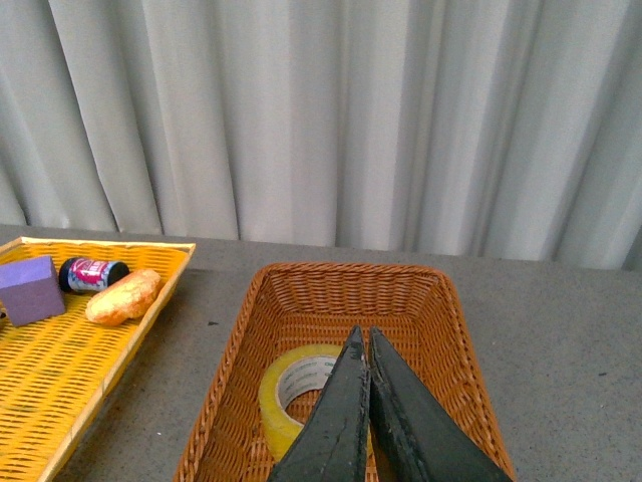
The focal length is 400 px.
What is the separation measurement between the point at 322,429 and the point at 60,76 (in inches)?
27.82

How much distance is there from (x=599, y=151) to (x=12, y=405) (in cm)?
82.0

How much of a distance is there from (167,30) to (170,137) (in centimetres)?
14.5

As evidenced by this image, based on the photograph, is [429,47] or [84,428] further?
[429,47]

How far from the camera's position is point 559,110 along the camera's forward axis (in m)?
0.548

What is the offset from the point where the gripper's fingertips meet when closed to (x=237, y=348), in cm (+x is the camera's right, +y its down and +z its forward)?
(-9.1, 7.9, 29.4)

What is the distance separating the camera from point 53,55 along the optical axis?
0.571 m

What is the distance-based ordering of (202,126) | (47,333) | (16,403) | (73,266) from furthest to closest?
(202,126) → (73,266) → (47,333) → (16,403)

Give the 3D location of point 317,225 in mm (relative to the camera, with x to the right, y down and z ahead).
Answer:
(-7, -35, 678)

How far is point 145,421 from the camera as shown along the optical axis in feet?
1.302

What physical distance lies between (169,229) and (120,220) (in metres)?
0.082

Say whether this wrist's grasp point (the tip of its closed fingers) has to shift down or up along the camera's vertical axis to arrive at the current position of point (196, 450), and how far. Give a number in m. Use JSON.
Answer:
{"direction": "down", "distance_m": 0.133}

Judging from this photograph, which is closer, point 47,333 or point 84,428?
point 84,428

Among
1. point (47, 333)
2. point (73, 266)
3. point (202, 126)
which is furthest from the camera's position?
point (202, 126)

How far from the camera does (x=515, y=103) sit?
0.591 m

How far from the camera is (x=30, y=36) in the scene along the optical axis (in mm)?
550

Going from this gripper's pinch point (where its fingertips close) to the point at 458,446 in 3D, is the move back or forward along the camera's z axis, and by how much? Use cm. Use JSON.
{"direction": "back", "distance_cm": 3.9}

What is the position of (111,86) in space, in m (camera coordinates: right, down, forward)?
(-0.306, -0.232, 0.577)

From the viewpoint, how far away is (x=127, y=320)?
1.684ft

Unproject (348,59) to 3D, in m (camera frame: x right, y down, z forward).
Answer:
(0.038, -0.264, 0.564)

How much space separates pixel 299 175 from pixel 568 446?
474 millimetres

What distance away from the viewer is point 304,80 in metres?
0.550

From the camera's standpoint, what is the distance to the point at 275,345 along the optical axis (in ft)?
1.543

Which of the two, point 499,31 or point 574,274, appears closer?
point 499,31

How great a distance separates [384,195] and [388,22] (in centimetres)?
24.4

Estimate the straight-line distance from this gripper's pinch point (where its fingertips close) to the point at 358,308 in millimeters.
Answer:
423

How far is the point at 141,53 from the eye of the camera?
57.7 centimetres
